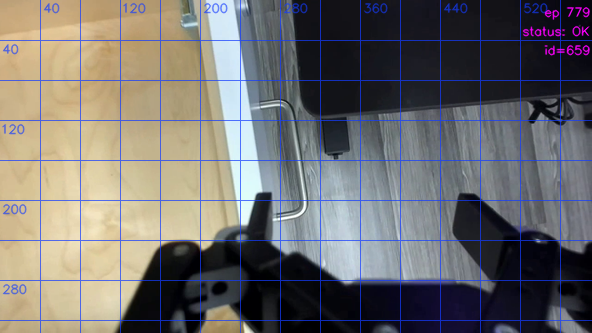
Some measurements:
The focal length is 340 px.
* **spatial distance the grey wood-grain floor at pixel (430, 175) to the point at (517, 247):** 101.4cm
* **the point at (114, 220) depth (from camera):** 33.2cm
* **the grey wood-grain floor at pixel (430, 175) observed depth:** 106.2cm
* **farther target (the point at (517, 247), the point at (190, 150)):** the point at (190, 150)
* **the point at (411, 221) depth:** 106.1cm
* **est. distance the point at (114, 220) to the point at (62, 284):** 8.1cm
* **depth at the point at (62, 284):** 33.3cm
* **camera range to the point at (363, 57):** 29.0cm
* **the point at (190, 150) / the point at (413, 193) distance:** 87.0cm
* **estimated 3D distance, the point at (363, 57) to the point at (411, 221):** 86.7cm
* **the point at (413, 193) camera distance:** 106.1cm
